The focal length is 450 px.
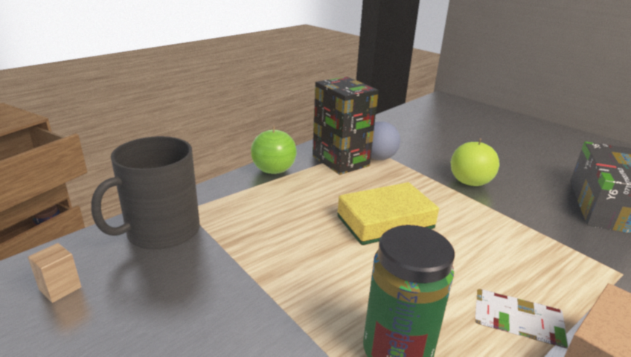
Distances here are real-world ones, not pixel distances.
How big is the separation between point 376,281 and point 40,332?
320 mm

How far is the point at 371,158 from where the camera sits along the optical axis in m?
0.760

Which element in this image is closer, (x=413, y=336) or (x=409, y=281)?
(x=409, y=281)

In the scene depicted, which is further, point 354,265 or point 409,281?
point 354,265

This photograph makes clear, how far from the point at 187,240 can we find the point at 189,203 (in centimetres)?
5.0

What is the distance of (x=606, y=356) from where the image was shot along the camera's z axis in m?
0.353

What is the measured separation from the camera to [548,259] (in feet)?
1.795

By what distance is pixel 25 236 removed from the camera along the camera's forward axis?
1310mm

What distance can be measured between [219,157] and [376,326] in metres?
2.399

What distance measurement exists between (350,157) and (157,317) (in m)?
0.382

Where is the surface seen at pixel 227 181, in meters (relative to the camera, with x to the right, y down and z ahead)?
(-0.134, 0.005, 0.684)

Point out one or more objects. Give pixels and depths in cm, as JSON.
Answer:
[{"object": "box", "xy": [344, 123], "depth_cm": 67.2}, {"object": "ball", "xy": [385, 140], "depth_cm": 72.6}, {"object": "block", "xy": [54, 272], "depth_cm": 44.6}, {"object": "jar", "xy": [408, 292], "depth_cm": 34.3}]

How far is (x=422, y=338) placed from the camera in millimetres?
367

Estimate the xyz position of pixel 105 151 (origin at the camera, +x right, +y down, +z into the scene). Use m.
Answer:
(-1.261, -0.163, 2.692)

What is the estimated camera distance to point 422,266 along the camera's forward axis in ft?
1.105

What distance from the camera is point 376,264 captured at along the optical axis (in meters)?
0.365

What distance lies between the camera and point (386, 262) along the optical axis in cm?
34.9
